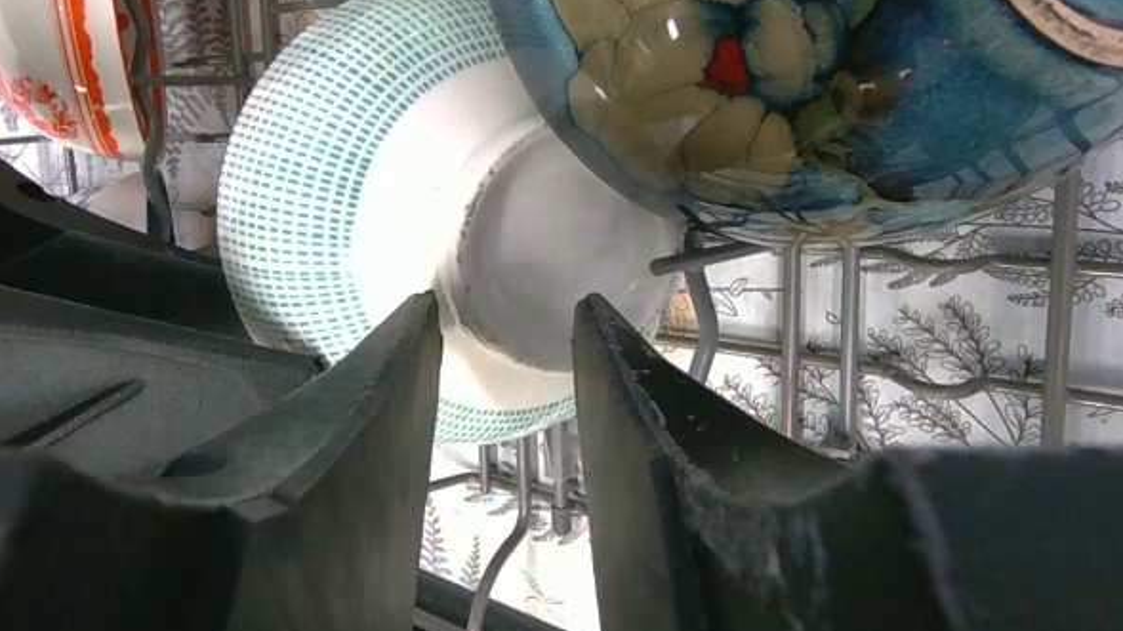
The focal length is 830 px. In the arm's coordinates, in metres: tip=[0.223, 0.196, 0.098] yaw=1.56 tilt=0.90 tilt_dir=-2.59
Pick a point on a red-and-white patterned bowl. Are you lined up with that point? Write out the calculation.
Red-and-white patterned bowl: pixel (27, 29)
Going straight down, the gripper lands at: (510, 310)
Gap right in the image ≈ -0.158 m
Gap up in the image ≈ 0.058 m
Image right, in the arm's axes = (cos(yaw), sin(yaw)) = (cos(1.56), sin(1.56)) = (0.011, 1.000)
Image up, in the arm's axes = (-sin(yaw), cos(yaw)) = (-1.000, 0.011)
Move = gap right * image right + gap up * image up = -0.158 * (0.011, 1.000) + 0.058 * (-1.000, 0.011) = (-0.060, -0.157) m
Goal = tip + move = (0.223, 0.196) + (-0.060, -0.157) = (0.163, 0.039) m
Length of the move = sqrt((-0.060)^2 + (-0.157)^2) = 0.168 m
Lined up (within 0.02 m)? 0.168 >= 0.02, so no
